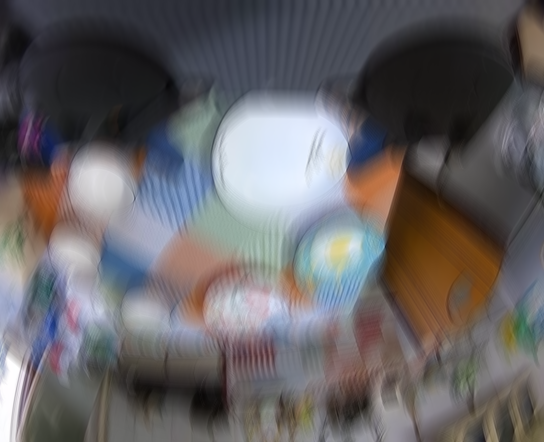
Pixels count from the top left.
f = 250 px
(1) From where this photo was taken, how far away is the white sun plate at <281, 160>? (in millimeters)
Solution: 374 mm
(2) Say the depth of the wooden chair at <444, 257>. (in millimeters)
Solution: 528 mm
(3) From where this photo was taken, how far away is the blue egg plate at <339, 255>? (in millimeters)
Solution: 517 mm
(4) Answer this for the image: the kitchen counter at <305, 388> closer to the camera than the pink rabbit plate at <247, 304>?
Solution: No
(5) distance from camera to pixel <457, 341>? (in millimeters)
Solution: 1266 mm
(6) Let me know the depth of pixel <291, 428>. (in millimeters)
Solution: 1261 mm
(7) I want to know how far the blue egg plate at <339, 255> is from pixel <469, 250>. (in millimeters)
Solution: 317 mm
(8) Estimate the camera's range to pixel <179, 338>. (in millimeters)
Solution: 693 mm
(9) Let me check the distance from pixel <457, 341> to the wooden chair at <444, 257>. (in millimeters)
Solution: 1321 mm
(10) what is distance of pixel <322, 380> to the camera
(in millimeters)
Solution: 1216 mm
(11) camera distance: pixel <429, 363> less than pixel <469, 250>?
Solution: No
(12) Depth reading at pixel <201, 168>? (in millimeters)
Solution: 368 mm
